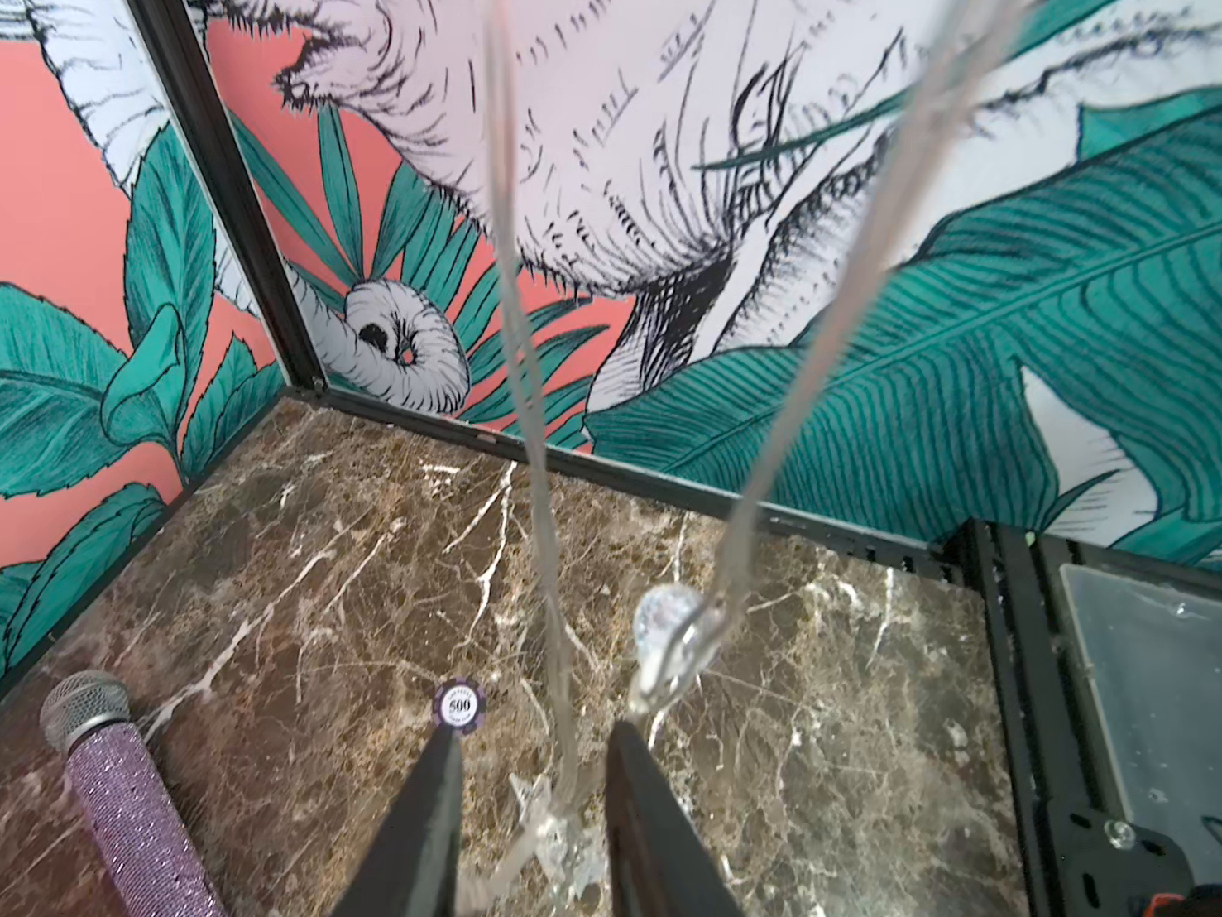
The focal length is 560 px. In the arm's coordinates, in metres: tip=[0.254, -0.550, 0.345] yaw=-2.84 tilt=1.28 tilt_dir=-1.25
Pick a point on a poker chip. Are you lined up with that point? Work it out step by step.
Poker chip: at (459, 696)
Going straight down, the gripper lands: below the image
Gap right in the image ≈ -0.075 m
Gap up in the image ≈ 0.144 m
Image right, in the arm's axes = (cos(yaw), sin(yaw)) = (cos(-2.84), sin(-2.84)) = (-0.955, -0.297)
Image up, in the arm's axes = (-sin(yaw), cos(yaw)) = (0.297, -0.955)
Move = gap right · image right + gap up · image up = -0.075 · (-0.955, -0.297) + 0.144 · (0.297, -0.955) = (0.114, -0.115) m
New position = tip + move = (0.254, -0.550) + (0.114, -0.115) = (0.368, -0.665) m
Length of the move = √(0.114² + (-0.115)²) = 0.162 m
Lined up (within 0.02 m)? 0.162 ≥ 0.02, so no
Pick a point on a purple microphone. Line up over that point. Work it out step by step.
Purple microphone: at (150, 858)
Going straight down, the gripper lands: below the image
Gap right in the image ≈ -0.247 m
Gap up in the image ≈ 0.045 m
Image right, in the arm's axes = (cos(yaw), sin(yaw)) = (cos(-2.84), sin(-2.84)) = (-0.955, -0.297)
Image up, in the arm's axes = (-sin(yaw), cos(yaw)) = (0.297, -0.955)
Move = gap right · image right + gap up · image up = -0.247 · (-0.955, -0.297) + 0.045 · (0.297, -0.955) = (0.249, 0.030) m
New position = tip + move = (0.254, -0.550) + (0.249, 0.030) = (0.503, -0.520) m
Length of the move = √(0.249² + 0.030²) = 0.251 m
Lined up before moving (within 0.02 m)? 0.251 ≥ 0.02, so no
